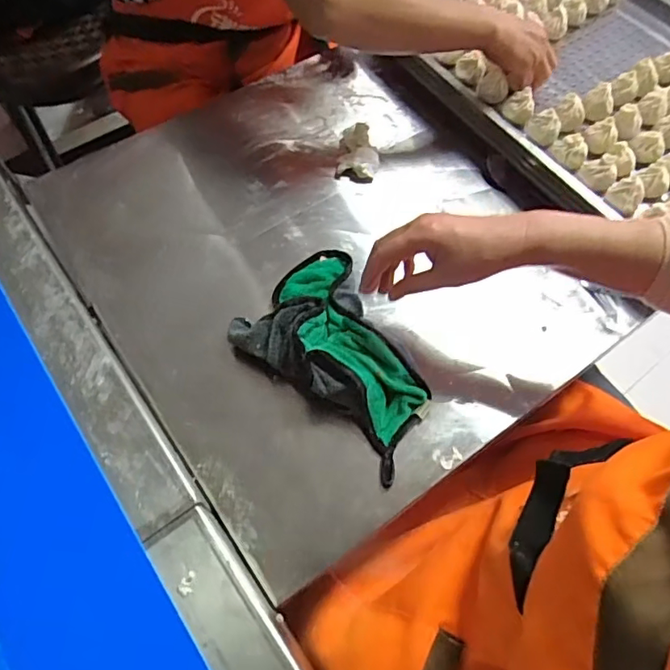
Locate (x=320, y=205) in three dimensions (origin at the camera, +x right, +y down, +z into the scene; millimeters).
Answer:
(-19, -166, 697)

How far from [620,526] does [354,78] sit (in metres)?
0.72

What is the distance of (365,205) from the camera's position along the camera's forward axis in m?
0.70

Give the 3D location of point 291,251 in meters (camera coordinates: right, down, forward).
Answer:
(-0.052, -0.101, 0.656)

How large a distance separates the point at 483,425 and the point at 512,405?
44 mm

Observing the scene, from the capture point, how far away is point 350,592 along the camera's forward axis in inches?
21.52

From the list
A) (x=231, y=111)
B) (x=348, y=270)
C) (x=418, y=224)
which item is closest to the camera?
(x=418, y=224)

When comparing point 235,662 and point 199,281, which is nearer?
point 235,662

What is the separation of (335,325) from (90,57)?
2.721ft

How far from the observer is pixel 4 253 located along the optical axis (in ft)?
1.95

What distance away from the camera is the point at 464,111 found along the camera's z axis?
0.74 metres

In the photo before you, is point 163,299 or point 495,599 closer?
point 495,599

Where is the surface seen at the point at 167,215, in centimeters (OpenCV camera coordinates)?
(-20.4, -14.6, 66.3)

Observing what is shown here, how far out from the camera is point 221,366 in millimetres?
579

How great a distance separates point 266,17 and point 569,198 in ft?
1.60

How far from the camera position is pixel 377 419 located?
0.54 meters

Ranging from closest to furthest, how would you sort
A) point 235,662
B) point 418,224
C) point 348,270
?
point 235,662
point 418,224
point 348,270

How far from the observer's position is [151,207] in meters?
0.67

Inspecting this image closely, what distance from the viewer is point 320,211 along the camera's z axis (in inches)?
27.22

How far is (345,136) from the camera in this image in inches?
29.21

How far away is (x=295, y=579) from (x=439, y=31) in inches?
23.72

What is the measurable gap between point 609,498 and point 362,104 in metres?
0.65

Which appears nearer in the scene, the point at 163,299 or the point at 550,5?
the point at 163,299
